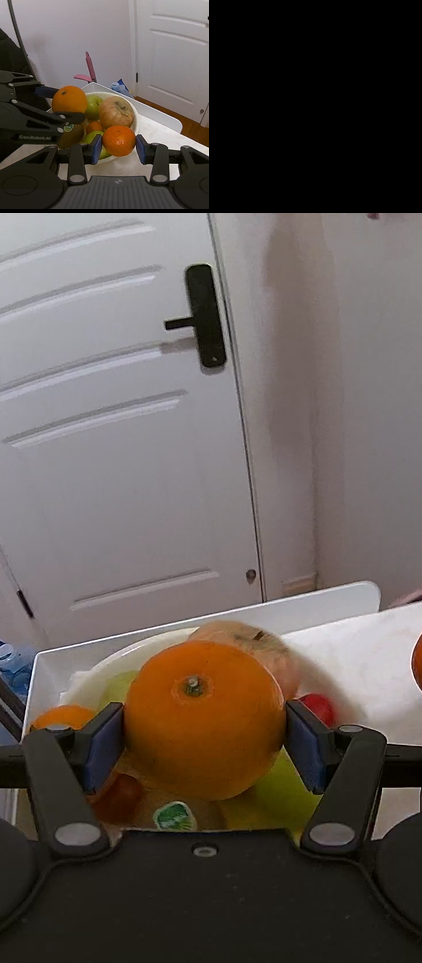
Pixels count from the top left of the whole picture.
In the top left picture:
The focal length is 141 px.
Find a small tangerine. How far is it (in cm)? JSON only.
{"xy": [119, 140], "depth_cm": 12.8}
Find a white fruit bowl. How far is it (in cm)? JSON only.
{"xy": [136, 113], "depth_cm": 30.3}
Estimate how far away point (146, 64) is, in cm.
127.5
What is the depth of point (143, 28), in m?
1.075
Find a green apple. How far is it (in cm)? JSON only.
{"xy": [94, 105], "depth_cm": 30.2}
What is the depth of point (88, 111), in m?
0.298
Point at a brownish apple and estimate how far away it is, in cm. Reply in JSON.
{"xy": [116, 112], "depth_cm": 26.1}
